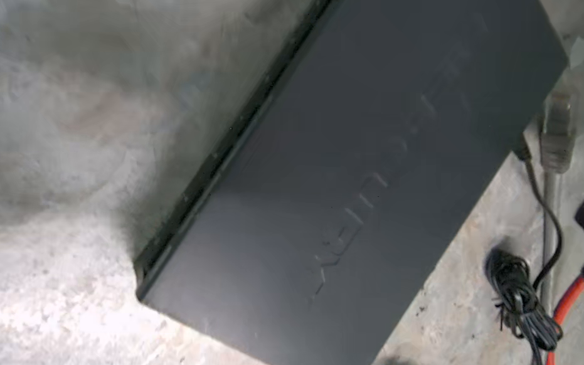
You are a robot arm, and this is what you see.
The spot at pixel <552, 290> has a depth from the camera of 28.7 centimeters.
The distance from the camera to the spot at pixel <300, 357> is 15.3 centimeters.
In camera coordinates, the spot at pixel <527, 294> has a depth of 23.5 centimeters.
